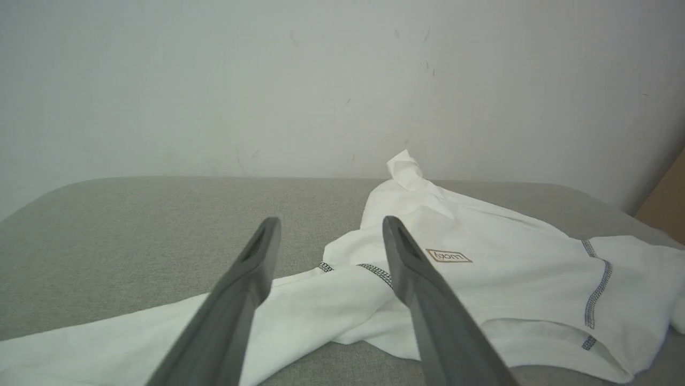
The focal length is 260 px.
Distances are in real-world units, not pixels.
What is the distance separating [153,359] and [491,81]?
2.371 ft

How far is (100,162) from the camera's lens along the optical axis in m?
0.538

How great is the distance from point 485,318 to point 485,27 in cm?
55.9

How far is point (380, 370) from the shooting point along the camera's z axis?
0.623 feet

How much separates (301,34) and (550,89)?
604 mm

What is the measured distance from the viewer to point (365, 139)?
611mm

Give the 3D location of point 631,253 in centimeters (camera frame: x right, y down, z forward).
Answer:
(36.0, 8.1, 30.4)

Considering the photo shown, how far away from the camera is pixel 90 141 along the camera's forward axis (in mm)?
513

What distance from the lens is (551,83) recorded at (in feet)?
2.016

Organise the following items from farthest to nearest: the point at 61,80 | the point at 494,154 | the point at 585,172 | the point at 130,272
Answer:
the point at 585,172 > the point at 494,154 > the point at 61,80 > the point at 130,272

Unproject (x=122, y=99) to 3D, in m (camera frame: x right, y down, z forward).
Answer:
(-0.415, -0.167, 0.487)

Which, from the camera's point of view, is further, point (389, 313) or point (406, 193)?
point (406, 193)

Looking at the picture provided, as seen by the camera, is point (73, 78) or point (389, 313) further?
point (73, 78)

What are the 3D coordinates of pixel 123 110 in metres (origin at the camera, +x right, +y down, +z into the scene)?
(-0.420, -0.150, 0.497)

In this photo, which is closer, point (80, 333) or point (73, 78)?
point (80, 333)

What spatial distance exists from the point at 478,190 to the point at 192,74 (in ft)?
1.860

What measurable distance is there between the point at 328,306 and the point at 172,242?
0.191 meters

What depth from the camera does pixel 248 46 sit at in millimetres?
479

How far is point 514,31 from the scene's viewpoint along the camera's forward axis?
0.538 metres

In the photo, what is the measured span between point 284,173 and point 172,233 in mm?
340

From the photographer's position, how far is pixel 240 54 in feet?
1.586

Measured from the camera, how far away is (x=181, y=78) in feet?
1.597

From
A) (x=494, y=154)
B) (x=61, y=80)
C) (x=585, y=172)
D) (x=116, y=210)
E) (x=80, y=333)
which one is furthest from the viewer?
(x=585, y=172)
